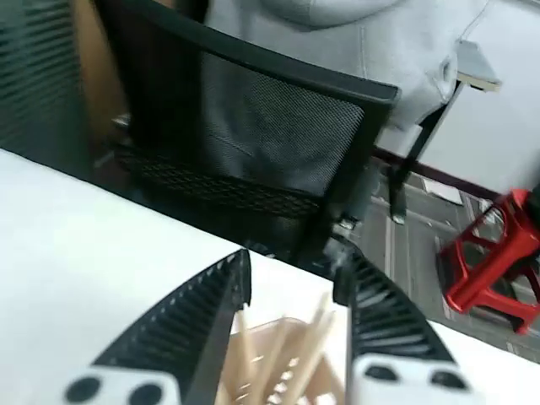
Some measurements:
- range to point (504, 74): 160.1 cm
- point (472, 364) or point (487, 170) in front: point (472, 364)
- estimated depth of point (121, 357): 8.2 cm
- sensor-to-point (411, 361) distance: 8.0 cm
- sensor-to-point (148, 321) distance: 9.4 cm
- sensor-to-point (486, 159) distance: 182.9 cm
